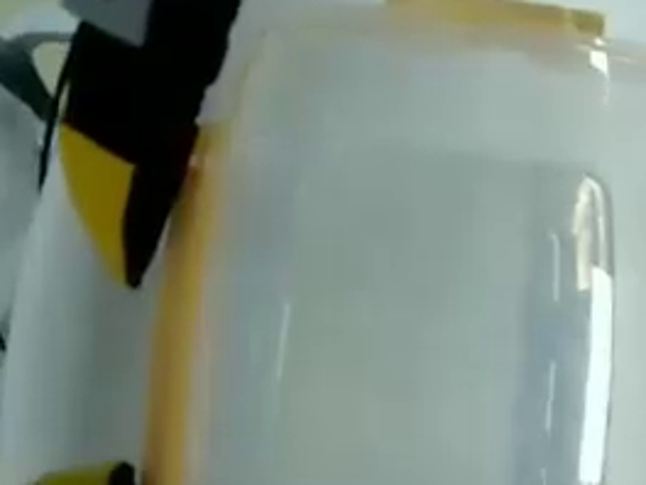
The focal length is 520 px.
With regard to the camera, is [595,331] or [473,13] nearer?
[473,13]

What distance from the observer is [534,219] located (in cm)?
18.5

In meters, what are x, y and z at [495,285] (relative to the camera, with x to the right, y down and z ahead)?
(0.063, 0.016, 0.181)

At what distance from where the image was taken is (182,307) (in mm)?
115

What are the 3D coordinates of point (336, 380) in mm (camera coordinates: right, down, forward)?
(4, 49, 180)

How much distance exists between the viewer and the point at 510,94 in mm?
202

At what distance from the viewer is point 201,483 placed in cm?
17.6

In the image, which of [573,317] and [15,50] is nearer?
[573,317]

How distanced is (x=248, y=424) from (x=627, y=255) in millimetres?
159

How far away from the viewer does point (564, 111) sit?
7.74 inches

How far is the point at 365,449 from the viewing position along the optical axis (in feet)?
0.563

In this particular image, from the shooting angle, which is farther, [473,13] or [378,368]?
[378,368]

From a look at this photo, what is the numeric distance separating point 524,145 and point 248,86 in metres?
0.122

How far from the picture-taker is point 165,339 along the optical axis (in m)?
0.113

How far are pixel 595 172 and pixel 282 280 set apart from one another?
13.2cm

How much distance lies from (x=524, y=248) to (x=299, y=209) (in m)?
0.088

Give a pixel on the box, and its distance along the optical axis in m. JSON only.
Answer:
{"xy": [446, 395], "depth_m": 0.172}

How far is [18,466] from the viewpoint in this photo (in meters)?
0.189
